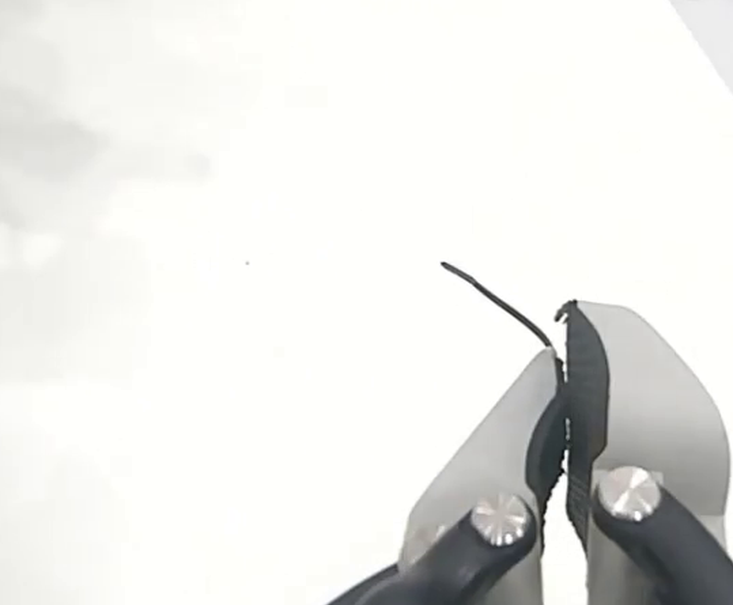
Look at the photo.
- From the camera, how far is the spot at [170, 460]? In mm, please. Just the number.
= 327
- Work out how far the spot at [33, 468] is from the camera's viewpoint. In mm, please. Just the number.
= 326
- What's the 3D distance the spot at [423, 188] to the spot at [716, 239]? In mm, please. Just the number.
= 202
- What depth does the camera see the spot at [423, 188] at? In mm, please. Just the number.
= 395
